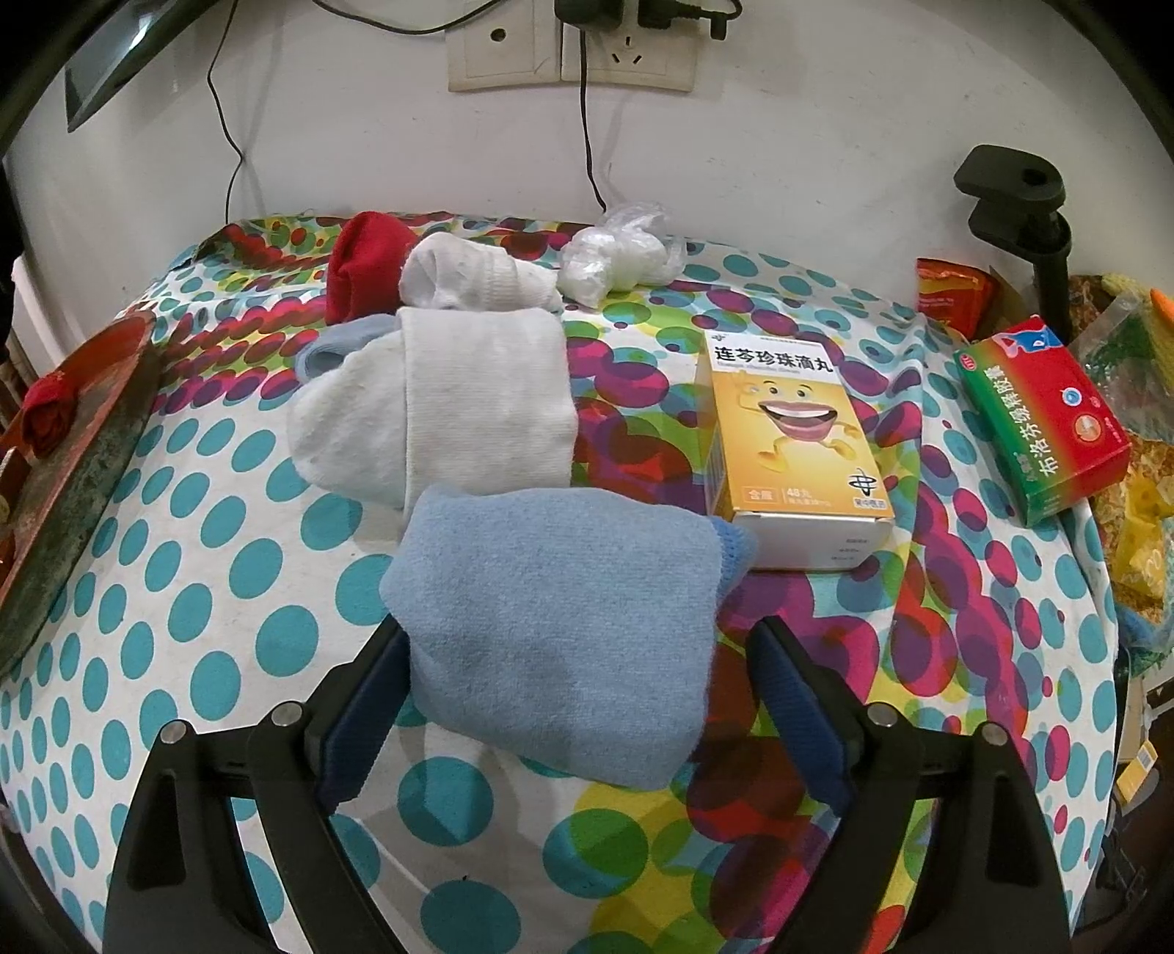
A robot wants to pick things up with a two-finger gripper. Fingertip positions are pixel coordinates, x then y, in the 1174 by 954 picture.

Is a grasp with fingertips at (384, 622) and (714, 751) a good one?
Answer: Yes

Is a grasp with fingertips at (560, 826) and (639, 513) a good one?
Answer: Yes

